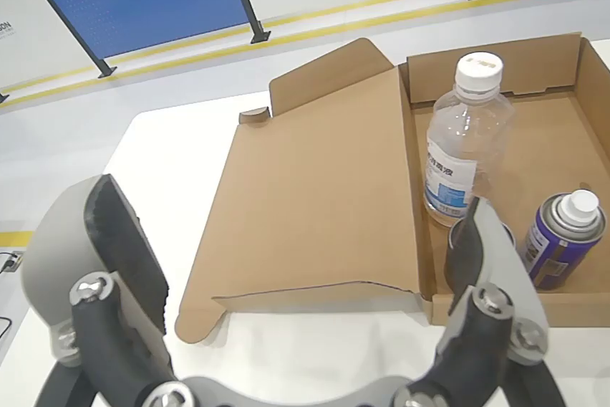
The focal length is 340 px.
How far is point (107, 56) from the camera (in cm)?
286.3
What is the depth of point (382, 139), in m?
0.385
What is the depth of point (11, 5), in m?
2.576
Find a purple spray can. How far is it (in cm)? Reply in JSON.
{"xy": [563, 236], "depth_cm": 23.6}
